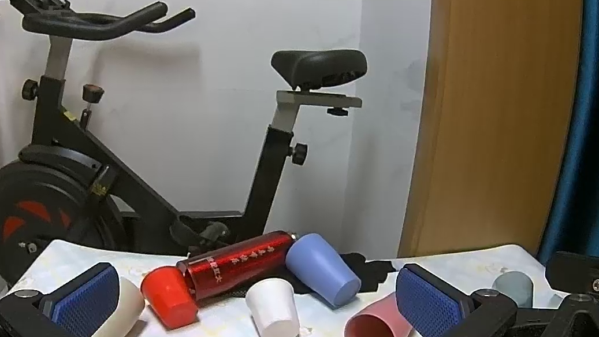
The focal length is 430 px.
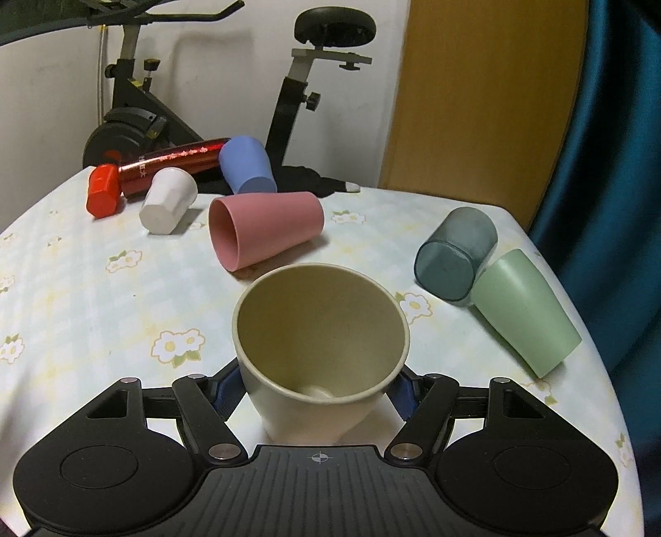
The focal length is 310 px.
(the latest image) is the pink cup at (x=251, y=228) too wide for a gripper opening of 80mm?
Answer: no
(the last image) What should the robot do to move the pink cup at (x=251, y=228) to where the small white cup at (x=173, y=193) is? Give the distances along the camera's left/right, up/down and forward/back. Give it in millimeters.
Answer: 108 left, 57 up, 60 forward
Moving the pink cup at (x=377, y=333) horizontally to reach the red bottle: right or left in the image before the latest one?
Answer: left
